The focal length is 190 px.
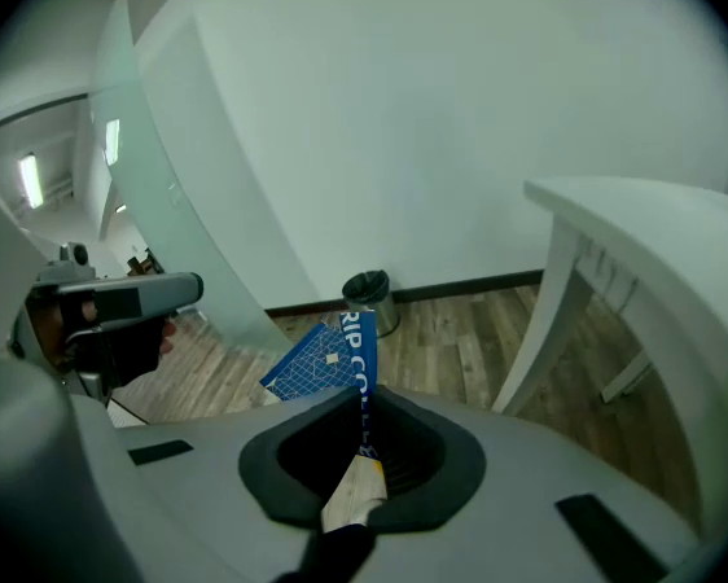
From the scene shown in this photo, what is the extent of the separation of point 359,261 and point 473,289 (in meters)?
0.673

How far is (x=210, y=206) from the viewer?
1.005 meters

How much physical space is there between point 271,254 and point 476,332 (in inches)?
48.80

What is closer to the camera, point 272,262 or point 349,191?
point 349,191

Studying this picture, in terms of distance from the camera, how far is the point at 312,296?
51.59 inches

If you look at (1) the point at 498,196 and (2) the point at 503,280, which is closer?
(1) the point at 498,196

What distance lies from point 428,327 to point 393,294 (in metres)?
0.293

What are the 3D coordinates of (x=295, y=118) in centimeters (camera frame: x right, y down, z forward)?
(-30.3, -75.5, 66.3)

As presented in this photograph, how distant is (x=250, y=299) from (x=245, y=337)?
521mm

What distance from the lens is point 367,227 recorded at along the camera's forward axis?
936mm

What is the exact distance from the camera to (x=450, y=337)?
0.890 meters

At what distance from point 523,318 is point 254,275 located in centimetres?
167.0

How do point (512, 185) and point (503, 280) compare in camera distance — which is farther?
point (503, 280)

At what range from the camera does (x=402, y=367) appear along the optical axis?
2.818ft

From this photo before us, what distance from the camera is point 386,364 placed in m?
0.896

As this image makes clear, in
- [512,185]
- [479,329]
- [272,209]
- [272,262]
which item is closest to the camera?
[512,185]

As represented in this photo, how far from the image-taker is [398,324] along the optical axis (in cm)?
106.3

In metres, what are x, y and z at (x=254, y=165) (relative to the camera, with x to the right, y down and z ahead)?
(-0.562, -0.641, 0.821)

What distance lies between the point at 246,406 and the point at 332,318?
2.460ft

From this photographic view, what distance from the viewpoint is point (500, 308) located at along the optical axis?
0.899 meters

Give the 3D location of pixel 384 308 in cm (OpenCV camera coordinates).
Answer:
(9.8, 8.6, 94.9)

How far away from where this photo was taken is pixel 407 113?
593 mm

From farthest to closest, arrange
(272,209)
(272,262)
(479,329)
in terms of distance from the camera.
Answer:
(272,262) > (272,209) > (479,329)
